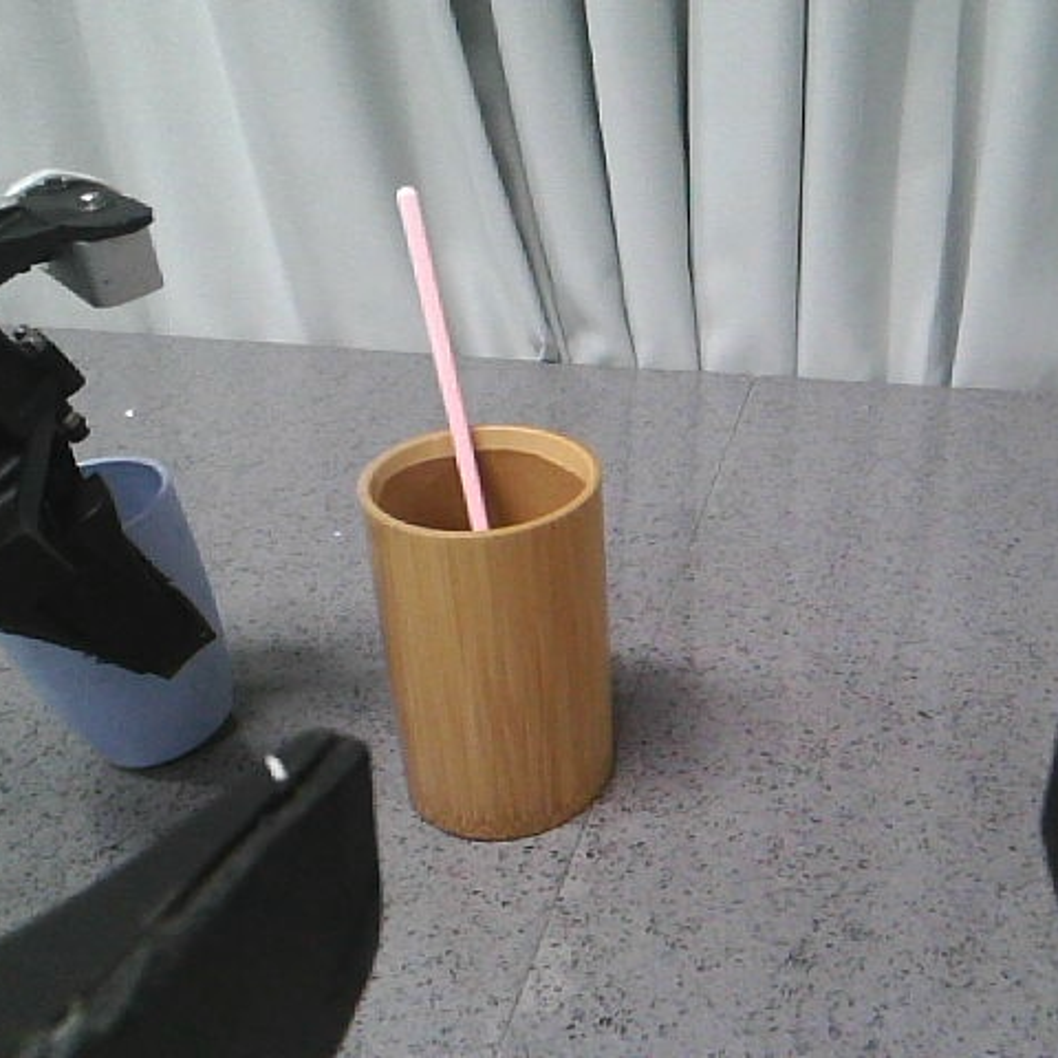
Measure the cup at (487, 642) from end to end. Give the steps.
Real size ≈ 14.9 cm
Opposite edges: (477, 428), (498, 838)
Size in pixels = √((498 - 477)² + (838 - 428)²) = 411 px
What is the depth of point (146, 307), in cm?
86.7
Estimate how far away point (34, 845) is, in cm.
39.9
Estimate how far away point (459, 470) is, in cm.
38.7
